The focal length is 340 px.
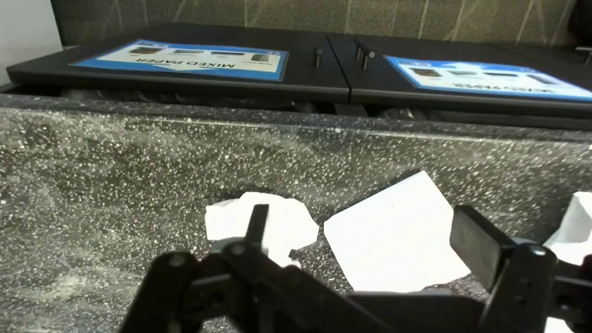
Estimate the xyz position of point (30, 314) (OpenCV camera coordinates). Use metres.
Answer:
(-0.312, 0.172, 0.398)

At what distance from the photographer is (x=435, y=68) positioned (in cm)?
58.5

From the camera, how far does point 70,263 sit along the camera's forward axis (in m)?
0.354

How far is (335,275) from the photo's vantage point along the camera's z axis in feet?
1.186

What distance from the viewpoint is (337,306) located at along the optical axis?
0.082 metres

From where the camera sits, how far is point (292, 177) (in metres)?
0.305

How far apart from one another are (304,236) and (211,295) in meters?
0.226

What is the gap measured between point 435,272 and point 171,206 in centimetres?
26.4

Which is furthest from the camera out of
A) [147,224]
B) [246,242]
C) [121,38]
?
[121,38]

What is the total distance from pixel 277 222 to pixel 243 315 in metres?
0.205

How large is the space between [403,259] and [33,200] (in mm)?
355

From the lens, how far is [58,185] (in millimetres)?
309

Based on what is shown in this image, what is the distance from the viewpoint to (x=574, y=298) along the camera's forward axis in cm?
11.0

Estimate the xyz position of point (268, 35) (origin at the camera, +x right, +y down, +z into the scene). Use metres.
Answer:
(-0.070, -0.332, 0.848)

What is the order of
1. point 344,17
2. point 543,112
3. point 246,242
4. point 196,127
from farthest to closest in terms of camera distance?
point 344,17
point 543,112
point 196,127
point 246,242

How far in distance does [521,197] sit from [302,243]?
20.9 cm

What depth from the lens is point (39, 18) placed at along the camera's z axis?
0.972 m

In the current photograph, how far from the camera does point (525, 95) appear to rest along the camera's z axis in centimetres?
45.6

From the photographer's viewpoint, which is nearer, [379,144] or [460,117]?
[379,144]

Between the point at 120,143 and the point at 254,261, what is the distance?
230mm

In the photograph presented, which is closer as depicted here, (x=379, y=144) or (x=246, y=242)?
(x=246, y=242)

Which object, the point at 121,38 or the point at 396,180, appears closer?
the point at 396,180

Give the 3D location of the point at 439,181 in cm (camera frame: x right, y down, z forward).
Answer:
(12.8, 1.3, 30.5)
